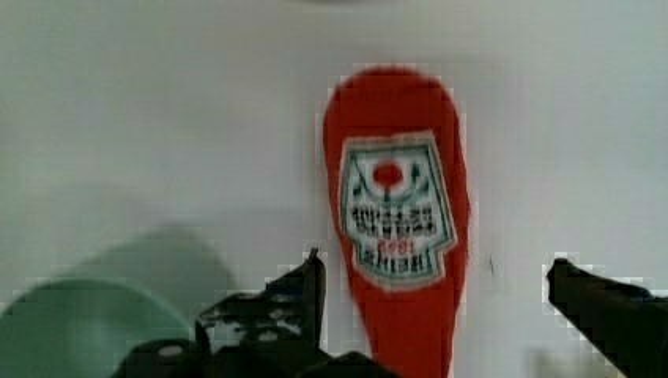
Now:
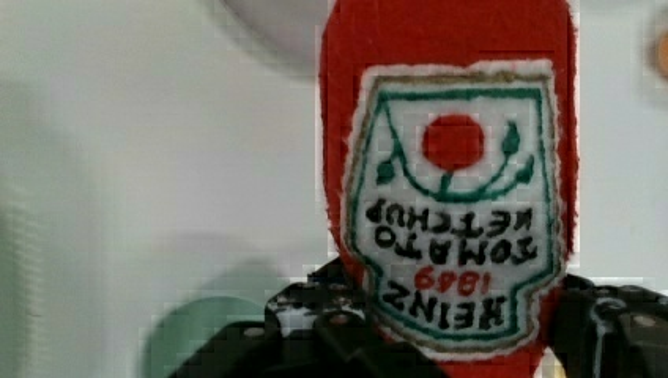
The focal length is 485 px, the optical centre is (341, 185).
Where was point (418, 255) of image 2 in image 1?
moved
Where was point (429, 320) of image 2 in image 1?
moved
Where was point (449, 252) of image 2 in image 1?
moved
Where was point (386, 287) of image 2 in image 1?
moved
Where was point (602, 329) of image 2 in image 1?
on the gripper
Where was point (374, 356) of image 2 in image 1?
on the gripper
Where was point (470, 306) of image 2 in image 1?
moved
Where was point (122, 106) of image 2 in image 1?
[90, 113]
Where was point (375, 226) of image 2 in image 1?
moved
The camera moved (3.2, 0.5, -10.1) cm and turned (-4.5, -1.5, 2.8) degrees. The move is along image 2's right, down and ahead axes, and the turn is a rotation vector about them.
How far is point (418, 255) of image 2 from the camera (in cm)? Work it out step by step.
Match in image 1: it moved, so can't triangulate
Estimated depth ≈ 12.0 cm
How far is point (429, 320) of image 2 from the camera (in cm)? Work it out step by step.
Match in image 1: it moved, so can't triangulate
Estimated depth ≈ 12.3 cm
